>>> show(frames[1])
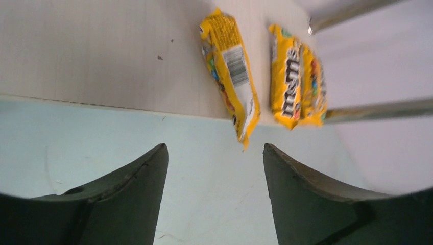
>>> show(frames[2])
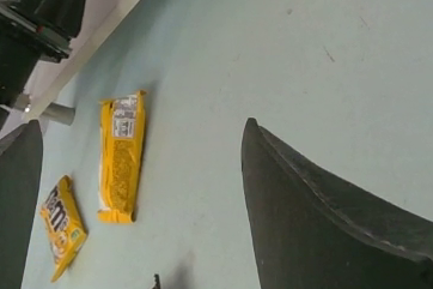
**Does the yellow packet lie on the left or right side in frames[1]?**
Right

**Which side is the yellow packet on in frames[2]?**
Left

